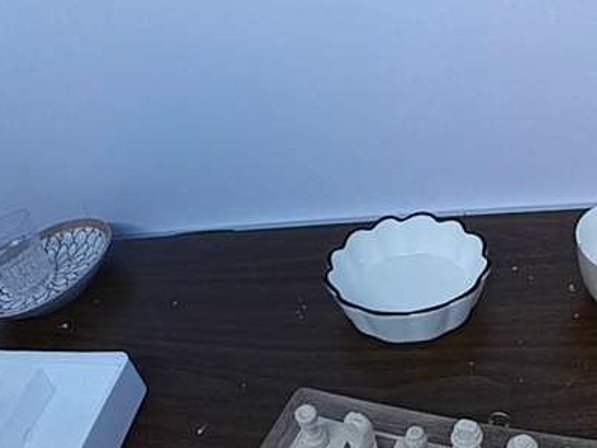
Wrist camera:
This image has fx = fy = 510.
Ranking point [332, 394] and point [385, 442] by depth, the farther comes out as point [332, 394].
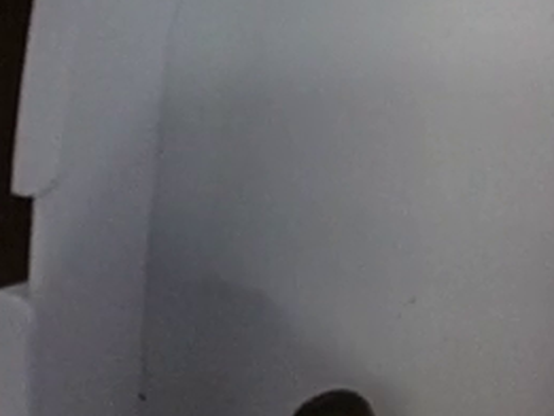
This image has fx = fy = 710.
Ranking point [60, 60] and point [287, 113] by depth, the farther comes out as point [287, 113].
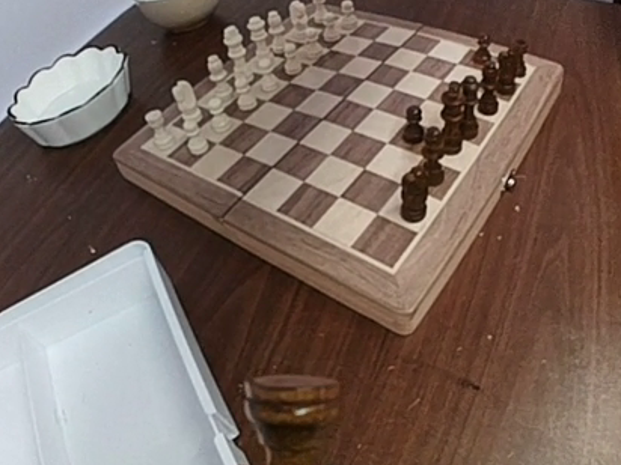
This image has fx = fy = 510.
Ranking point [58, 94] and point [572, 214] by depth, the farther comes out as point [58, 94].
